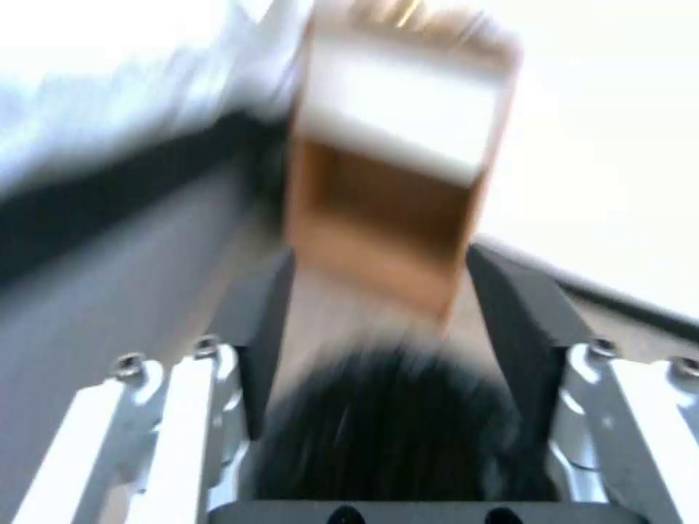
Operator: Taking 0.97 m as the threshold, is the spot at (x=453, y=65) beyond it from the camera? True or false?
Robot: false
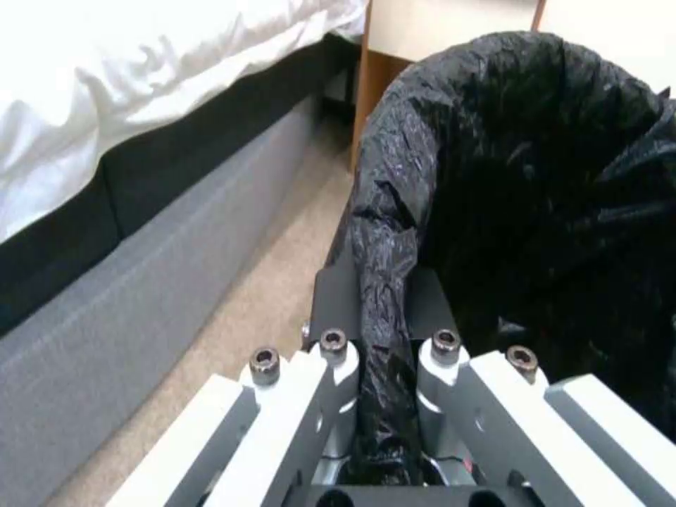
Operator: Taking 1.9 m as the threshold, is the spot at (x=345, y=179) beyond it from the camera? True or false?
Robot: false
